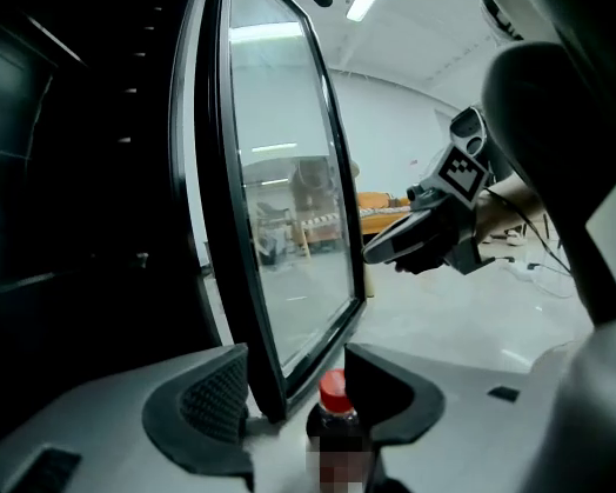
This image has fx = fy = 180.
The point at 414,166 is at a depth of 2478 millimeters.
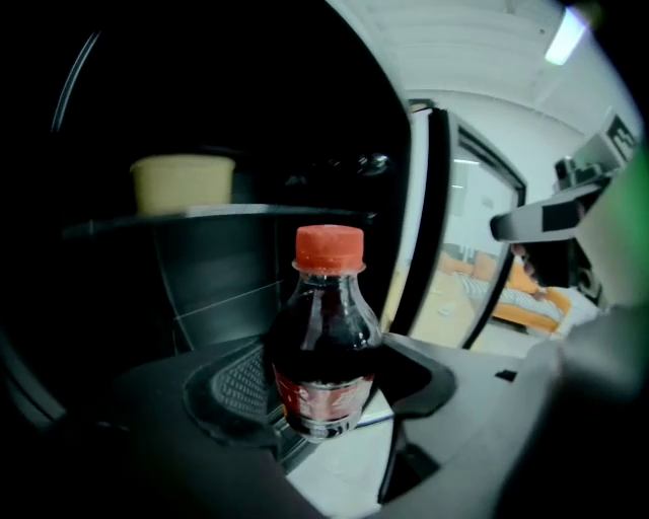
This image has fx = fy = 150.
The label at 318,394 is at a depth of 77 millimeters.
